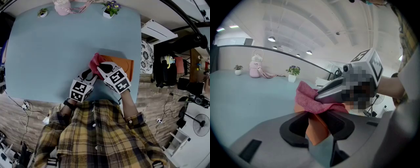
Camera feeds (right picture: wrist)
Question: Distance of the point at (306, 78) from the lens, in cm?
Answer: Roughly 73.0 cm.

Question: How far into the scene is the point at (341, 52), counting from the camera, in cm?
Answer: Roughly 285.2 cm.

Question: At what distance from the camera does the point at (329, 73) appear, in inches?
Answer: Roughly 41.0 in.

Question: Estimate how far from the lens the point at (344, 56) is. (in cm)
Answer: Roughly 273.1 cm.

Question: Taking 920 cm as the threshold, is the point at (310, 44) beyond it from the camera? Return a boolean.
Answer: False

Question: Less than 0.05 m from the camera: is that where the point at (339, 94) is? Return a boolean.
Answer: False

